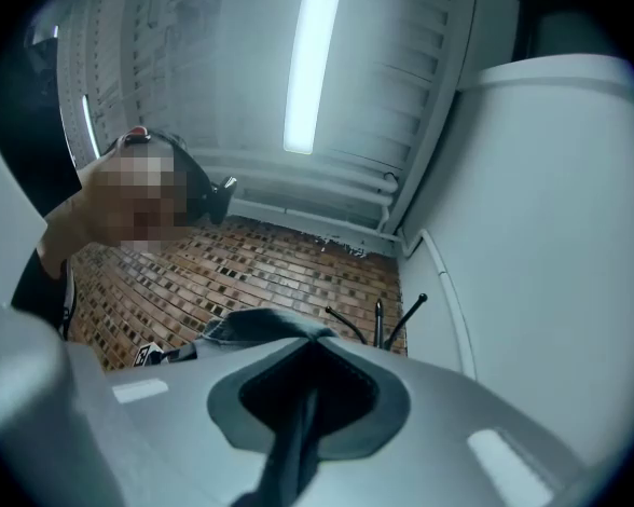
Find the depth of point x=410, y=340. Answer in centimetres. I'd estimate 76.0 cm.
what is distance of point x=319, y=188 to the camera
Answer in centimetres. The camera is 121.3 cm from point x=319, y=188.
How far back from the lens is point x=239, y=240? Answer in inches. Close to 45.2 in.
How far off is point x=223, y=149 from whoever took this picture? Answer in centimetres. I'd say 116.6 cm.
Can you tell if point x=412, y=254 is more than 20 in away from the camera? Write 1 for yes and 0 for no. 1
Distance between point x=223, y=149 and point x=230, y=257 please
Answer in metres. That's roughly 0.969 m.
